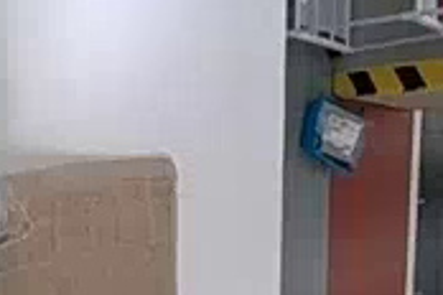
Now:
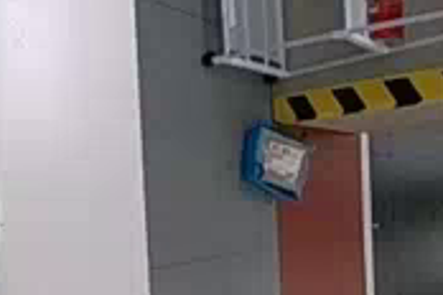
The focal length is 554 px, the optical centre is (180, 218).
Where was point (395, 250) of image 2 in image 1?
[438, 227]
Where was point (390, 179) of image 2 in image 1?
[440, 157]
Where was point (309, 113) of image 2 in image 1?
[369, 88]
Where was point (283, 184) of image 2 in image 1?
[339, 156]
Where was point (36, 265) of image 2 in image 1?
[216, 205]
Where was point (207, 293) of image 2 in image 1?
hidden
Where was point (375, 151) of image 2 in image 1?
[428, 128]
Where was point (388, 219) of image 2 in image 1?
[434, 196]
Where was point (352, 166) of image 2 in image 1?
[404, 142]
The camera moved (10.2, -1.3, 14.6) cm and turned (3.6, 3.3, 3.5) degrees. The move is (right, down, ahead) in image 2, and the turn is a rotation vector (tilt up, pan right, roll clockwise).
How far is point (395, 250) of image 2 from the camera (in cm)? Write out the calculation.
Match in image 1: (438, 227)
Lens distortion: small
With the camera's turn undone = (438, 227) rotated by (-3.6, -3.3, -3.5) degrees = (402, 247)
Parallax in x = 402 - 395 = 7 px, too small to triangulate
Depth ~ 319.3 cm
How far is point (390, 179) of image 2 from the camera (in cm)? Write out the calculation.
Match in image 1: (440, 157)
Lens distortion: small
With the camera's turn undone = (440, 157) rotated by (-3.6, -3.3, -3.5) degrees = (398, 179)
Parallax in x = 398 - 390 = 8 px, too small to triangulate
Depth ~ 317.3 cm
